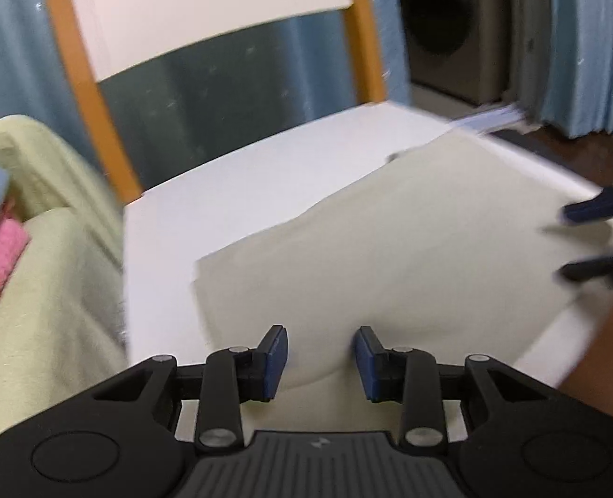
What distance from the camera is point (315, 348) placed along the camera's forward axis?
0.149 m

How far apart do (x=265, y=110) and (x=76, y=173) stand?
0.318m

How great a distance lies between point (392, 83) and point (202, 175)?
0.456 meters

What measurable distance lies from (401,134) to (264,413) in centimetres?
26.7

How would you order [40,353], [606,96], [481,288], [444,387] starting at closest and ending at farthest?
[444,387] < [481,288] < [40,353] < [606,96]

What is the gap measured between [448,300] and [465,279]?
1.7cm

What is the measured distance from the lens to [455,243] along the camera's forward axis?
174 mm

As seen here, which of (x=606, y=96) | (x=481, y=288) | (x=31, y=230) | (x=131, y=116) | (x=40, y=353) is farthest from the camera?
(x=606, y=96)

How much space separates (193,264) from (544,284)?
20.1 centimetres

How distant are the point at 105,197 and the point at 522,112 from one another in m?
1.392

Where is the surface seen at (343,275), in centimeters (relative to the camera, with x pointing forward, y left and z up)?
(17.2, -1.8, -1.3)

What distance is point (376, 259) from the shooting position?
0.176 m

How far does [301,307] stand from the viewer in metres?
0.164

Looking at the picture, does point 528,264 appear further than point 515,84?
No

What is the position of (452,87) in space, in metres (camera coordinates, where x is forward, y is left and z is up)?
(1.195, -0.568, 0.645)

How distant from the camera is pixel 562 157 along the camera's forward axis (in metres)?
0.903

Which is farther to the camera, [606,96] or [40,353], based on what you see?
[606,96]

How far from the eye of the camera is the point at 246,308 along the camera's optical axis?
16.9 centimetres

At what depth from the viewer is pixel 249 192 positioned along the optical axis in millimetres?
267

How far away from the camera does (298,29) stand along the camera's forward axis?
20.19 inches

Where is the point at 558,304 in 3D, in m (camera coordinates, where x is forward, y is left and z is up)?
(0.140, -0.125, -0.027)

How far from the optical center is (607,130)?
0.973 m

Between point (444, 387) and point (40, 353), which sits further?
point (40, 353)
